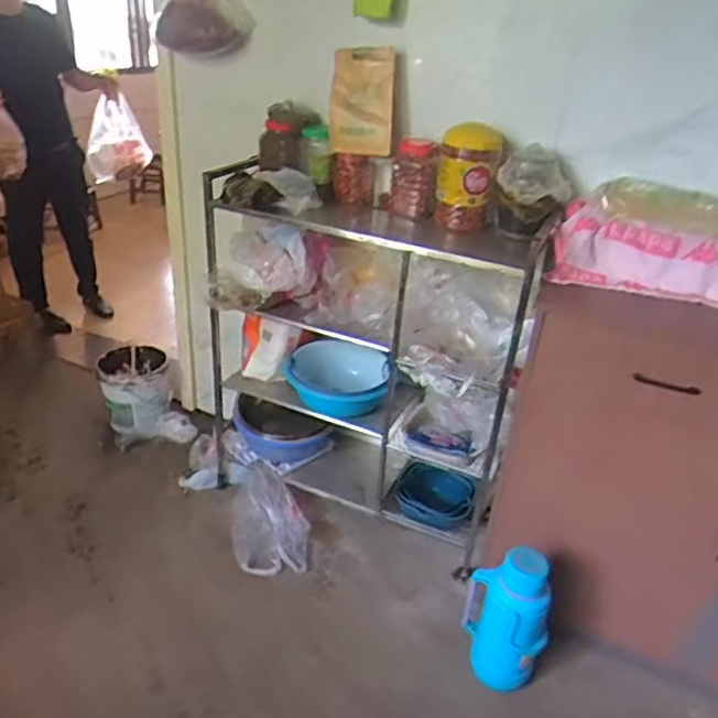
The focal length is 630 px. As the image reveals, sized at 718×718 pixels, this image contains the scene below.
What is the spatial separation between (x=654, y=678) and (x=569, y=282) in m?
0.972

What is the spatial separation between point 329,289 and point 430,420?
501 mm

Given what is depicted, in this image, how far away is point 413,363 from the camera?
1.597m

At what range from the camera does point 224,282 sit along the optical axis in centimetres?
176.7

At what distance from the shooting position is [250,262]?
5.693ft

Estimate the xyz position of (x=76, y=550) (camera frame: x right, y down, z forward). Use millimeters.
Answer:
(-821, 555, 1824)

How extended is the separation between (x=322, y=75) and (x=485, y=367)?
86.3 cm

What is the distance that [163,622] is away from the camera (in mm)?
1622

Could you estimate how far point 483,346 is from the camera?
5.434ft

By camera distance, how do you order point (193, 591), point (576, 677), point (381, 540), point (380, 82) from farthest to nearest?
point (381, 540) > point (193, 591) > point (380, 82) > point (576, 677)

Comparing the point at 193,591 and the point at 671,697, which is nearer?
the point at 671,697

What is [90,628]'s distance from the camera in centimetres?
160.4

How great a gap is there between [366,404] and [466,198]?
1.966 feet

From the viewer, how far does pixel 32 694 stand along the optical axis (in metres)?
1.446

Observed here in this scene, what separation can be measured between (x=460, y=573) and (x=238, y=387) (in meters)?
0.855

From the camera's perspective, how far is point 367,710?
1.477 m

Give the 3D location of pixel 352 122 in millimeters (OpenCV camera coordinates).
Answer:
(-16, -621, 1651)

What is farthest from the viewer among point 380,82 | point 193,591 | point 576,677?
point 193,591

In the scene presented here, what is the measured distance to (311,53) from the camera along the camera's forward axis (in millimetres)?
1631

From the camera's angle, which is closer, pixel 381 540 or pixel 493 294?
pixel 493 294

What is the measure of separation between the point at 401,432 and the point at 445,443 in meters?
0.130

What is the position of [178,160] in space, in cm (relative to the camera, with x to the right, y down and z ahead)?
(-57.2, -63.1, 199.4)

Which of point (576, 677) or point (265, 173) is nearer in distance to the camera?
point (576, 677)
